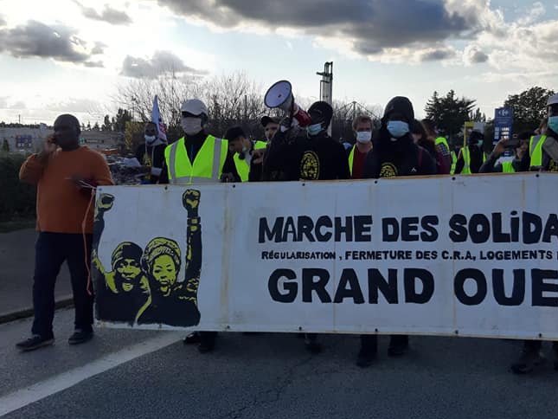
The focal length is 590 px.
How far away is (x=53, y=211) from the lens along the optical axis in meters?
5.30

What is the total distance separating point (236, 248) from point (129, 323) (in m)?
1.08

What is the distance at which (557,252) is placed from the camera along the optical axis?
410cm

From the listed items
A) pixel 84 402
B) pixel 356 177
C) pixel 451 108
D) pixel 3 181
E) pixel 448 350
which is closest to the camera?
pixel 84 402

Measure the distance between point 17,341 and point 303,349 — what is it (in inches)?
102

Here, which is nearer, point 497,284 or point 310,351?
point 497,284

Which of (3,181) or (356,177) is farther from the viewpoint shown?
(3,181)

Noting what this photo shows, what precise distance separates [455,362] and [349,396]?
43.1 inches

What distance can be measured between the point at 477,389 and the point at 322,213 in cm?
169

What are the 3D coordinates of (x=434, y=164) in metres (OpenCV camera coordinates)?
(1.35, -0.39, 5.08)

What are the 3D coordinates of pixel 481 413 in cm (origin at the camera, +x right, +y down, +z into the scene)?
(127, 128, 366)

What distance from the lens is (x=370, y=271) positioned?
4.46m

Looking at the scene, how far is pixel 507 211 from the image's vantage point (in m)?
4.19

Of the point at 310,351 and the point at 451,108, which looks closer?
the point at 310,351

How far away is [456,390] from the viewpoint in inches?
158

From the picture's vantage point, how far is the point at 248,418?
369 centimetres

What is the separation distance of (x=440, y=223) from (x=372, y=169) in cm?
97

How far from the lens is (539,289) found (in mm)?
4123

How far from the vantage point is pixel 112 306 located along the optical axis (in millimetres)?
4936

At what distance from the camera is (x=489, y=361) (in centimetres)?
460

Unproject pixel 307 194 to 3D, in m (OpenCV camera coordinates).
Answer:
(0.23, -0.12, 4.64)

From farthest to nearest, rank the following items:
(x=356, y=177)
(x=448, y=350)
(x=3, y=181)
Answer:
1. (x=3, y=181)
2. (x=356, y=177)
3. (x=448, y=350)

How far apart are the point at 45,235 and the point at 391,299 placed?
10.1 feet
